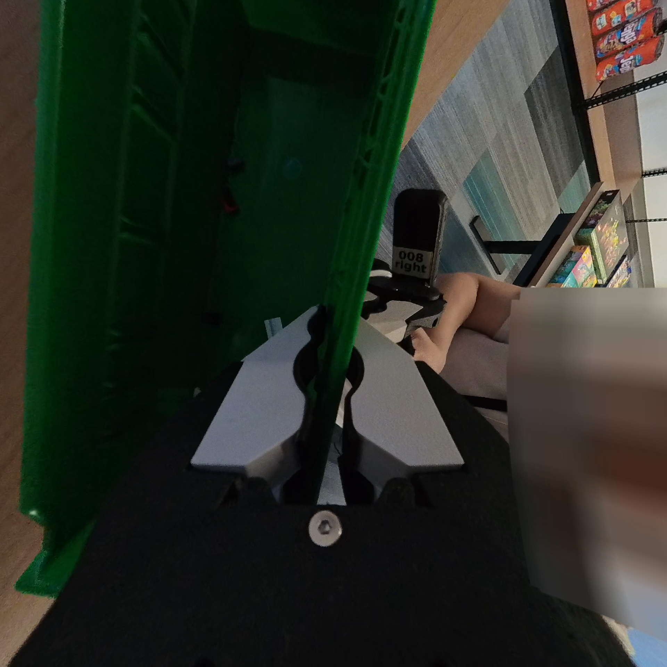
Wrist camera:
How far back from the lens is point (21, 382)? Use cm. 15.5 cm.
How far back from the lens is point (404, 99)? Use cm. 8.4 cm.
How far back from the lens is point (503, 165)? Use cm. 194.5 cm.
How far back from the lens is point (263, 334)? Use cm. 19.5 cm.
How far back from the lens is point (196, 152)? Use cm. 15.0 cm.
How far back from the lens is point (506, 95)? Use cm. 179.1 cm.
